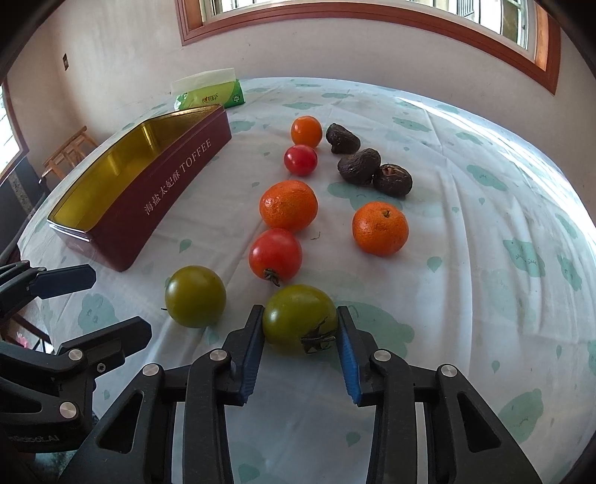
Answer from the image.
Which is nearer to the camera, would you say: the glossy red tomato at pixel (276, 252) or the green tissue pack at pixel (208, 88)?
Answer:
the glossy red tomato
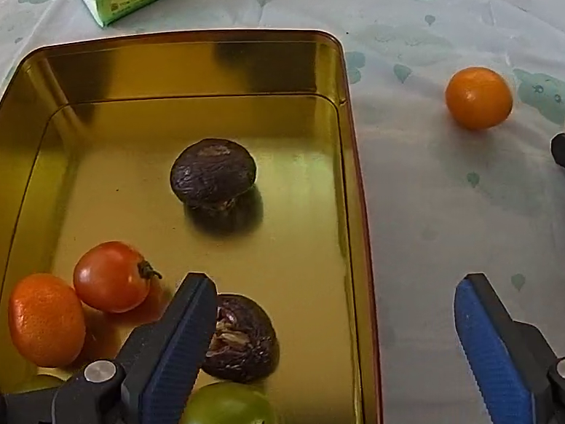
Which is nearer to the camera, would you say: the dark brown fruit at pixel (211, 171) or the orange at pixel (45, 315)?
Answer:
the orange
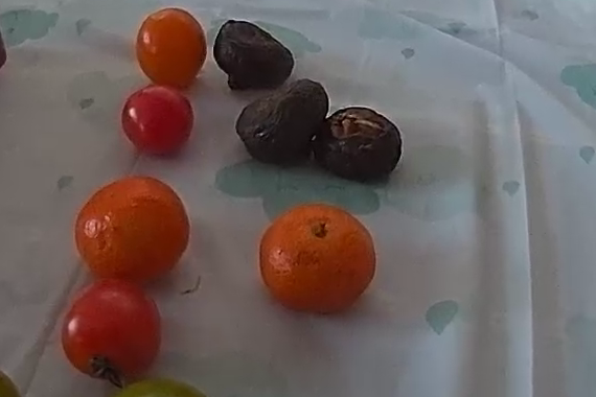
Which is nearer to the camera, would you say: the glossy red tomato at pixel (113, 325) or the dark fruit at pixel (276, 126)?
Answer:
the glossy red tomato
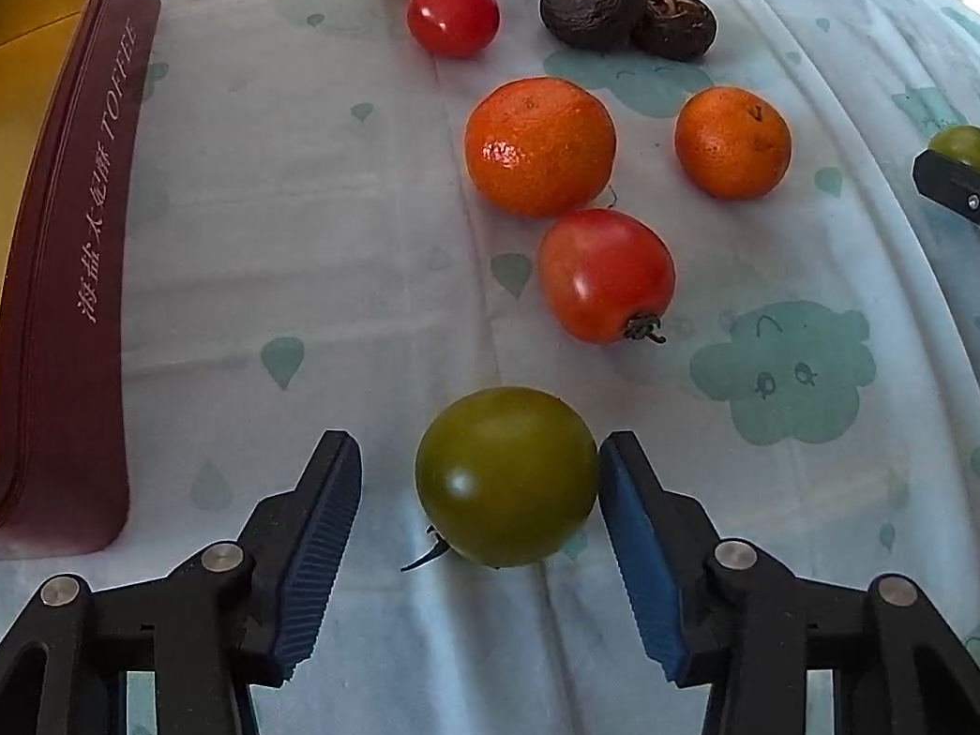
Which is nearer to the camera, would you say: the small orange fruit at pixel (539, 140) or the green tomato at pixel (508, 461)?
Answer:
the green tomato
